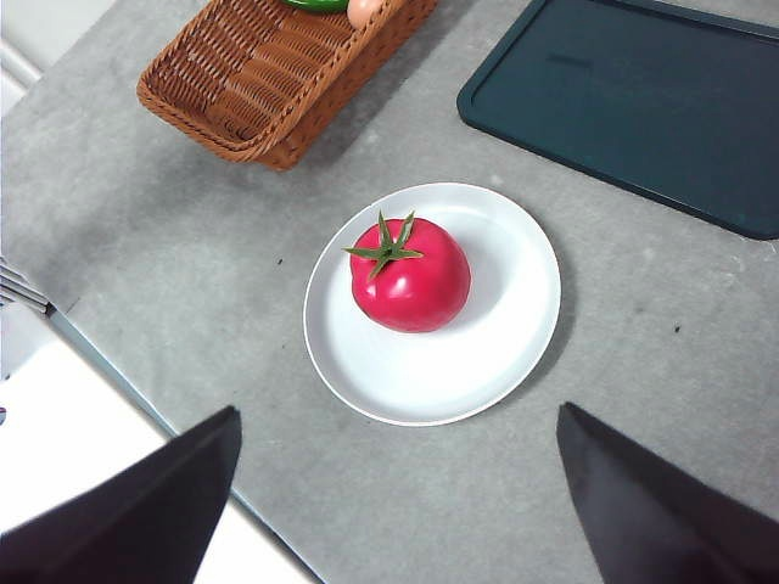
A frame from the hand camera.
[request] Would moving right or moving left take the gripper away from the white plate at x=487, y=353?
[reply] Left.
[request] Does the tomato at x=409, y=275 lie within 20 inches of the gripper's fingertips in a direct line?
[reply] Yes.
